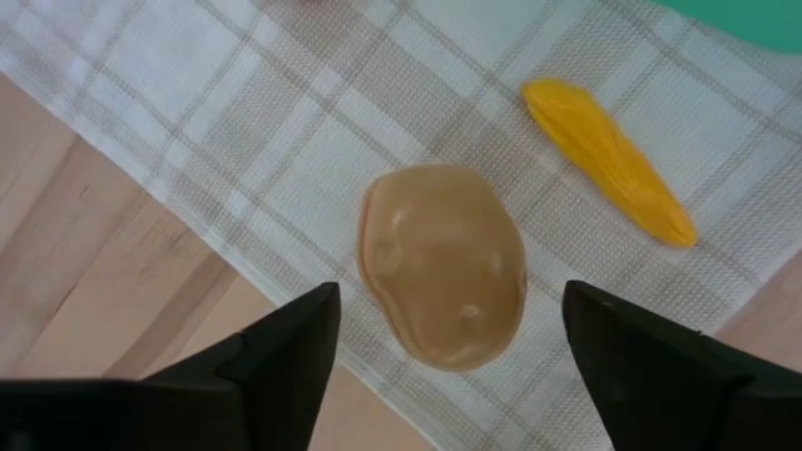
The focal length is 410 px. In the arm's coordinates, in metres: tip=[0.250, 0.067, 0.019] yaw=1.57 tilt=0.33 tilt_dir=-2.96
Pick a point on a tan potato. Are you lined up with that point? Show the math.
Tan potato: pixel (441, 258)
Spot straight below the gripper: (442, 300)
Offset right in the picture ≈ 0.000 m
Offset up in the picture ≈ 0.012 m
Picture right, in the arm's axes = (cos(yaw), sin(yaw)) = (cos(1.57), sin(1.57)) = (0.001, 1.000)
Picture up, in the arm's axes = (-sin(yaw), cos(yaw)) = (-1.000, 0.001)
Move = offset right × picture right + offset up × picture up = 0.000 × (0.001, 1.000) + 0.012 × (-1.000, 0.001) = (-0.012, 0.000) m
Target = tip + move = (0.250, 0.067) + (-0.012, 0.000) = (0.238, 0.067) m
Length of the move = √((-0.012)² + 0.000²) = 0.012 m
Lined up (within 0.02 m)? 0.012 < 0.02, so yes
